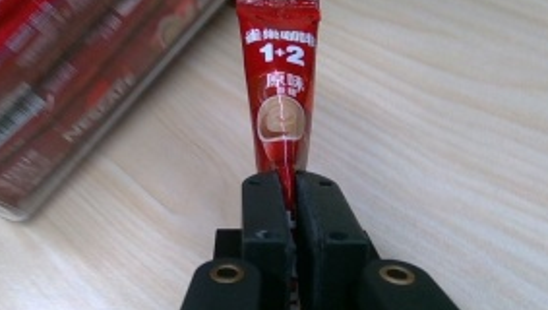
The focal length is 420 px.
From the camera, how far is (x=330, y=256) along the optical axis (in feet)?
0.237

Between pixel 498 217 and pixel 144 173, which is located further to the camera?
pixel 144 173

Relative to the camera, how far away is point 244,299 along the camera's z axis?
6.2 cm

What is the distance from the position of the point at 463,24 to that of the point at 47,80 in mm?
187

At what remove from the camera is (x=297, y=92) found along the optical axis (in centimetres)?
11.1

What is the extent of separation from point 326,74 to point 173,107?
7.3 cm

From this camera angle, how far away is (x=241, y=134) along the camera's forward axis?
0.610 feet

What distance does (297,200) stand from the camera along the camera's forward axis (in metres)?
0.096

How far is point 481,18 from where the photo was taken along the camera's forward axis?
0.697ft

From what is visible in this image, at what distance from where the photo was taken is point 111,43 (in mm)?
162

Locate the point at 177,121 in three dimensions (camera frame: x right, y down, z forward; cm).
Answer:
(-4.5, -1.6, 19.2)

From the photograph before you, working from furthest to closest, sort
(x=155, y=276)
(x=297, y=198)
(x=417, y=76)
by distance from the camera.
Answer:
(x=417, y=76) > (x=155, y=276) > (x=297, y=198)

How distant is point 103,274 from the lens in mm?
156

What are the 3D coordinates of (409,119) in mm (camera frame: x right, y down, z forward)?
(57, -15, 184)

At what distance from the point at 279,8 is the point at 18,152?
0.110 meters

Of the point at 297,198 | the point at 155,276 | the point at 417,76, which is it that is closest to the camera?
the point at 297,198

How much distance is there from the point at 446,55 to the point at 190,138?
0.405 feet

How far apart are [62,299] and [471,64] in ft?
0.652

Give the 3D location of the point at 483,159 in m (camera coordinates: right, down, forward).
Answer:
(0.082, 0.002, 0.172)

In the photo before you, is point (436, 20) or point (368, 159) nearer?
point (368, 159)

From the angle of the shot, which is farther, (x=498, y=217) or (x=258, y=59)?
(x=498, y=217)

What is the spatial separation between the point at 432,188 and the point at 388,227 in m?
0.024

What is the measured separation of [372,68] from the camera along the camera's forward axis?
20.1 cm
